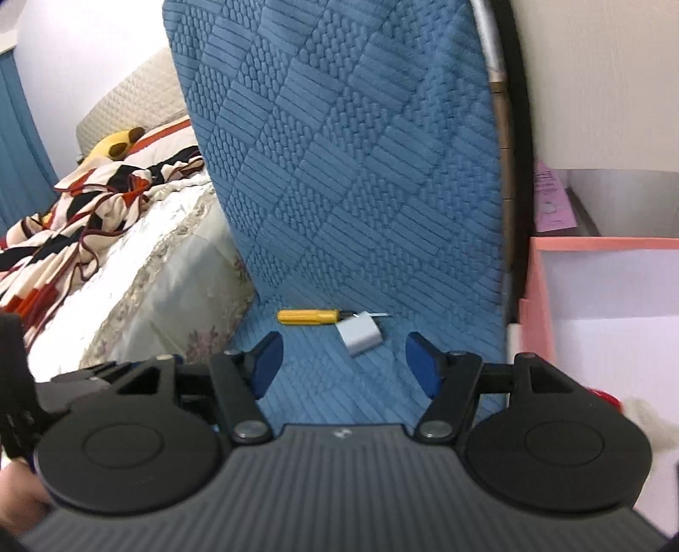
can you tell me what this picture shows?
a black gripper with blue finger pads faces a blue quilted cloth holding a yellow-handled screwdriver and a small white block, with a bed on the left and a pink-edged white container on the right.
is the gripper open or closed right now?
it's open, with its two fingers spread apart.
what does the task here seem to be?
it looks like the gripper is about to pick up one of the small items lying on the blue quilted cloth.
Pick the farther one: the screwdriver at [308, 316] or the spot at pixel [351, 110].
the screwdriver at [308, 316]
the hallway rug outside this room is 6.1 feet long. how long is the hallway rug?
the hallway rug is 6.1 feet long.
